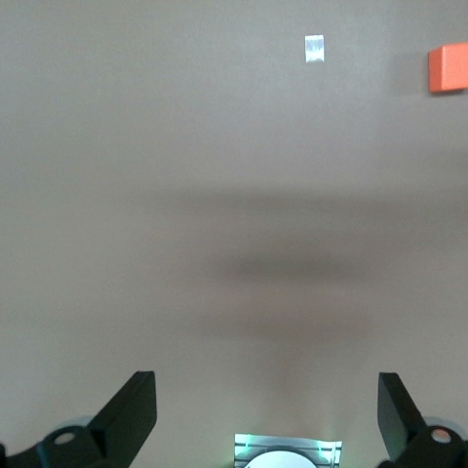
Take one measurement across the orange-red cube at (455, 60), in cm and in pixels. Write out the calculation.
Actual size ≈ 5.1 cm
Endpoints: (454, 44), (459, 88)
Size in the image = √((459 − 454)² + (88 − 44)²) = 44 px
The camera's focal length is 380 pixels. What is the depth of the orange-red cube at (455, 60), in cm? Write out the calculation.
Depth = focal length × actual size ÷ size in the image = 380 × 5.1 ÷ 44 = 44.0 cm
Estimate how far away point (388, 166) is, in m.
0.531
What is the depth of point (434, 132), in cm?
51.5
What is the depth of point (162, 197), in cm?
55.0
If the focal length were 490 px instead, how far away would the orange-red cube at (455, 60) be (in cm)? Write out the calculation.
Depth = focal length × actual size ÷ size in the image = 490 × 5.1 ÷ 44 = 56.8 cm
